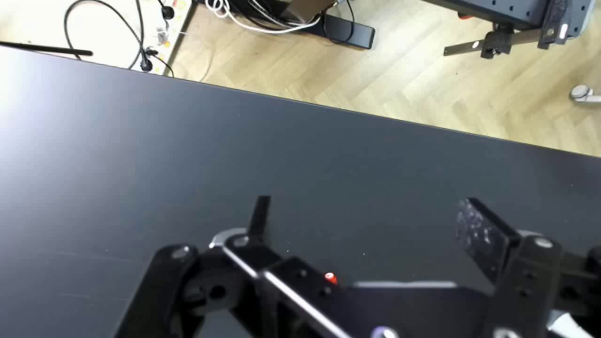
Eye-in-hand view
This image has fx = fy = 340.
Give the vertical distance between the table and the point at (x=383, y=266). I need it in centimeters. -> 0.0
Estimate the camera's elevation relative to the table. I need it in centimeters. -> 45.7
